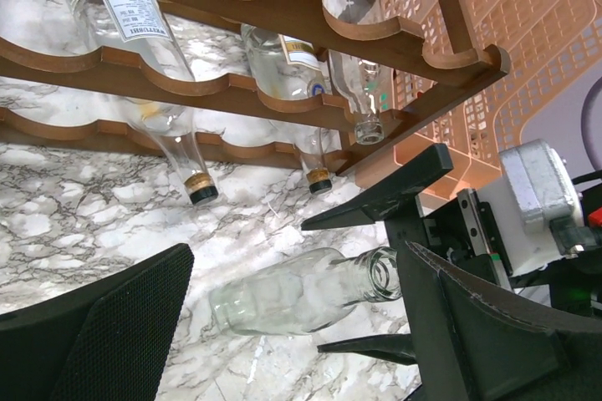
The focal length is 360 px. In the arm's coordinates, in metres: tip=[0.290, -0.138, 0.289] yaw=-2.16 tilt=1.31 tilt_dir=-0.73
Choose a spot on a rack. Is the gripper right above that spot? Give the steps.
Rack: pixel (111, 71)
Going straight down, the gripper lands at: (170, 315)
Gap right in the picture ≈ -0.092 m
Gap up in the picture ≈ 0.155 m
Picture right, in the arm's axes = (cos(yaw), sin(yaw)) = (cos(-2.16), sin(-2.16)) = (-0.556, -0.831)
Picture up, in the arm's axes = (-sin(yaw), cos(yaw)) = (0.831, -0.556)
Move = gap right * picture right + gap up * picture up = -0.092 * (-0.556, -0.831) + 0.155 * (0.831, -0.556) = (0.180, -0.010) m
Goal = tip + move = (0.290, -0.138) + (0.180, -0.010) = (0.470, -0.148) m
Length of the move = sqrt(0.180^2 + (-0.010)^2) = 0.180 m
Lined up (within 0.02 m)? 0.180 >= 0.02, so no
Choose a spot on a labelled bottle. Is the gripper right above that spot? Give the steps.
Labelled bottle: pixel (284, 64)
Going straight down, the gripper lands at: (170, 315)
Gap right in the picture ≈ 0.083 m
Gap up in the picture ≈ 0.309 m
Picture right, in the arm's axes = (cos(yaw), sin(yaw)) = (cos(-2.16), sin(-2.16)) = (-0.556, -0.831)
Picture up, in the arm's axes = (-sin(yaw), cos(yaw)) = (0.831, -0.556)
Move = gap right * picture right + gap up * picture up = 0.083 * (-0.556, -0.831) + 0.309 * (0.831, -0.556) = (0.211, -0.241) m
Goal = tip + move = (0.290, -0.138) + (0.211, -0.241) = (0.501, -0.379) m
Length of the move = sqrt(0.211^2 + (-0.241)^2) = 0.320 m
Lined up (within 0.02 m)? 0.320 >= 0.02, so no
